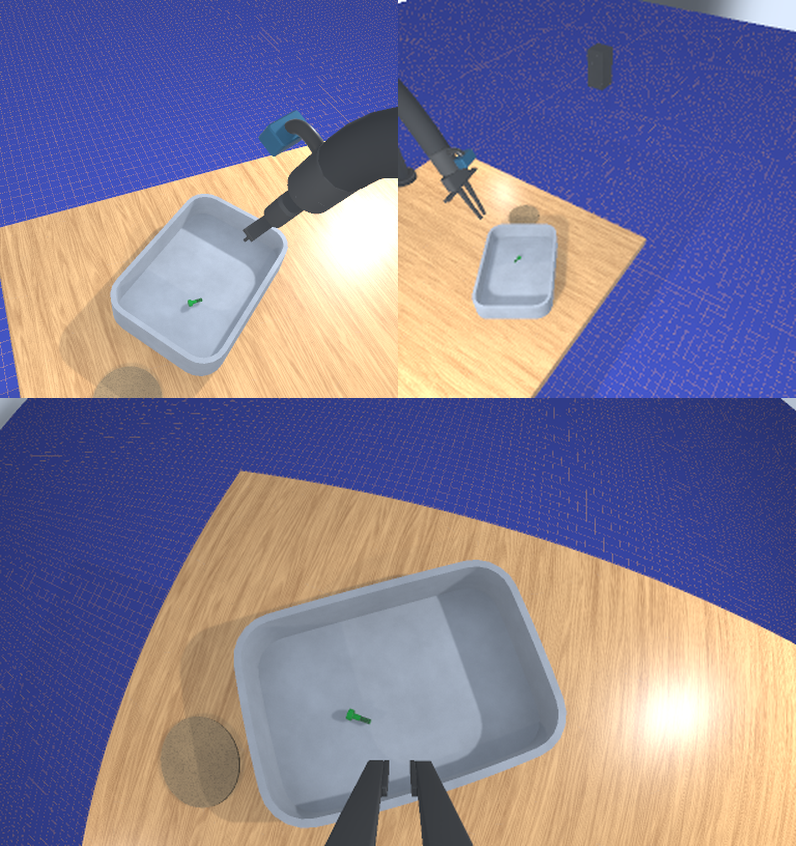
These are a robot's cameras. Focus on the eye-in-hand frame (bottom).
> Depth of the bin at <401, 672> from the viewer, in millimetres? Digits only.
375
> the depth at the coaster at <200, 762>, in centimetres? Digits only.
33.5
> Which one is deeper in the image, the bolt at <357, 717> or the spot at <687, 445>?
spot at <687, 445>
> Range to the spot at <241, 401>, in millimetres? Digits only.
1573
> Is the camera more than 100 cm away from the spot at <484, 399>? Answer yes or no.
Yes.
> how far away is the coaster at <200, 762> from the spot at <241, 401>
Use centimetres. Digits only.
185.8
